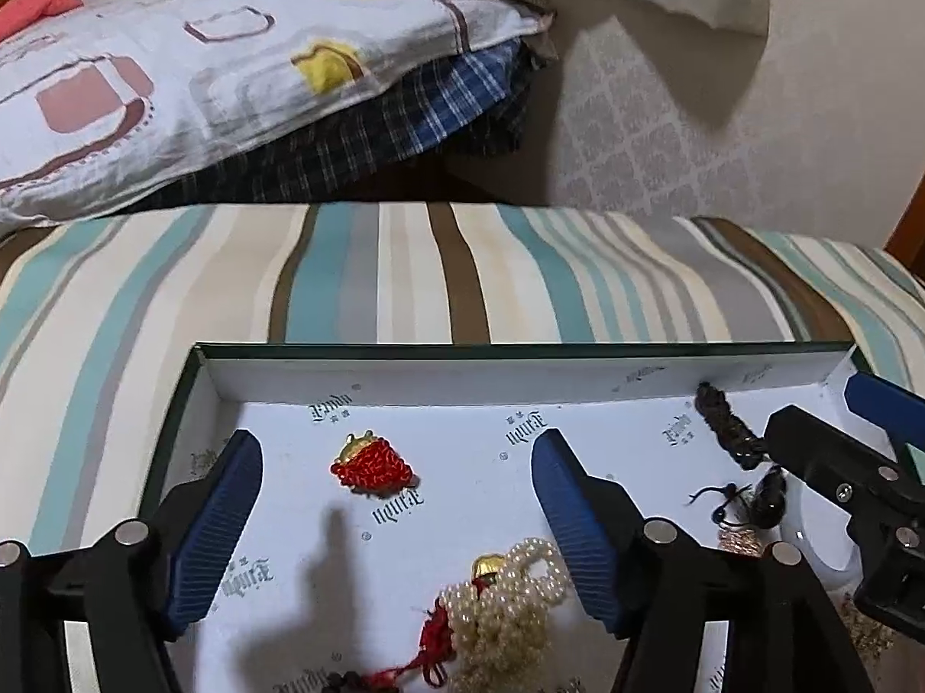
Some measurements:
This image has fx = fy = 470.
To group a napkin with the striped cover seen at column 9, row 407, which side of the photo, left or right, should it be placed on?
Answer:
left
Drag the striped cover seen at column 9, row 407 horizontally toward the nearest side edge of the frame. Which of its sides is at the back, left or right?
Answer:
right
